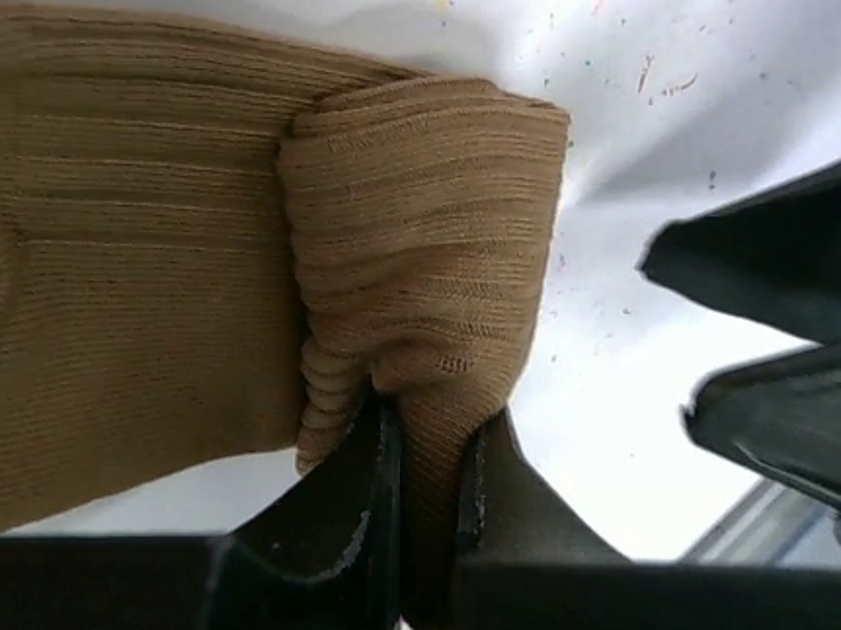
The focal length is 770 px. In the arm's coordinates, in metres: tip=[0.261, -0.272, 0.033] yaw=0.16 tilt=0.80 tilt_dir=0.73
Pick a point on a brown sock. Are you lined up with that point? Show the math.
Brown sock: pixel (84, 324)
Where the gripper would land if it went straight down: (389, 363)
Error right in the image ~ -0.056 m
Error up in the image ~ 0.028 m
Image right, in the arm's axes = (cos(yaw), sin(yaw)) = (cos(0.16), sin(0.16)) = (0.987, 0.159)
Image up, in the arm's axes = (-sin(yaw), cos(yaw)) = (-0.159, 0.987)
Move = error right * image right + error up * image up = -0.056 * (0.987, 0.159) + 0.028 * (-0.159, 0.987) = (-0.060, 0.019) m
Goal = tip + move = (0.261, -0.272) + (-0.060, 0.019) = (0.201, -0.253) m
Length of the move = sqrt((-0.060)**2 + 0.019**2) = 0.063 m
Lined up (within 0.02 m)? 0.063 >= 0.02, so no
